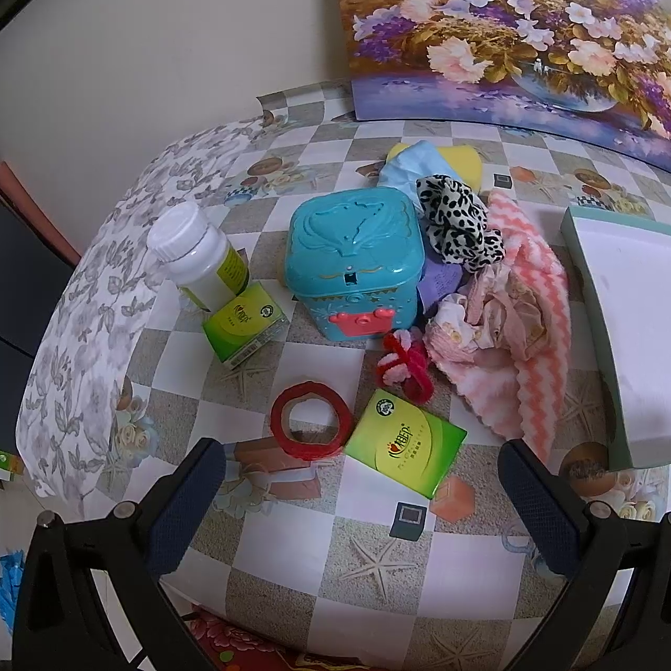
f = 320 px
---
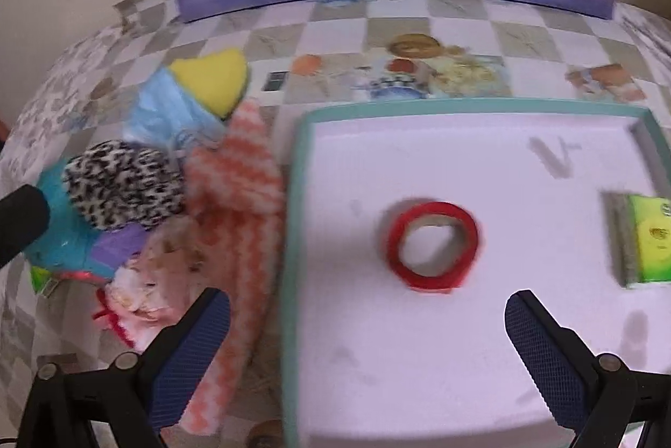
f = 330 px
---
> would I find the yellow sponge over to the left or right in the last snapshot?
left
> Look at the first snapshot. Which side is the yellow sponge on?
right
